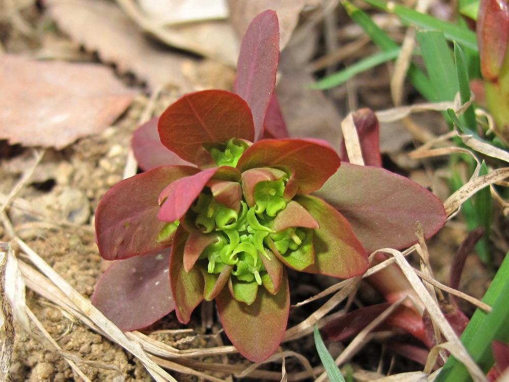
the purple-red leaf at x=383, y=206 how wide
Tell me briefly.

12 mm or so.

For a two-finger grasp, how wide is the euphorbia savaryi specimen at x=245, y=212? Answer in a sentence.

I'd put it at 47 mm.

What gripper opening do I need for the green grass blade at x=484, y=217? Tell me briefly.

3 mm or so.

